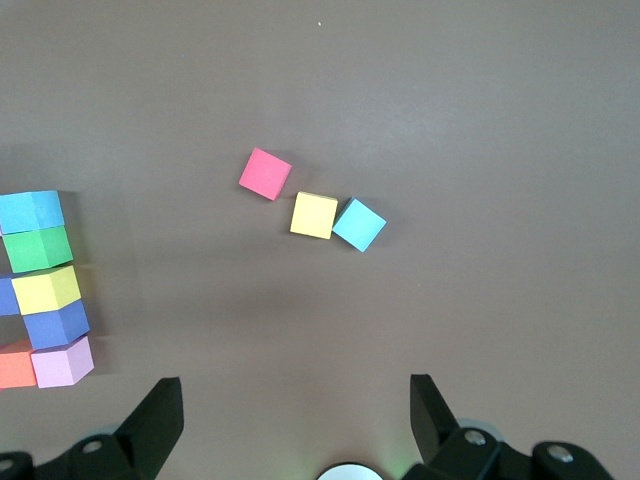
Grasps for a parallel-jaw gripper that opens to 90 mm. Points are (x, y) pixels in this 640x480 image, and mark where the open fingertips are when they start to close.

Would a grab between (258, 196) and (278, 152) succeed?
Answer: Yes

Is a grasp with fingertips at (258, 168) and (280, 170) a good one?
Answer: No

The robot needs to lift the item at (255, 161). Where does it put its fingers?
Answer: [[244, 162], [291, 185]]

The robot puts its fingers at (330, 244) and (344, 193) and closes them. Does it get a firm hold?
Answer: Yes

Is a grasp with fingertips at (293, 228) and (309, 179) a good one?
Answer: No

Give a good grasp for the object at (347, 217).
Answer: [[330, 243], [346, 190]]

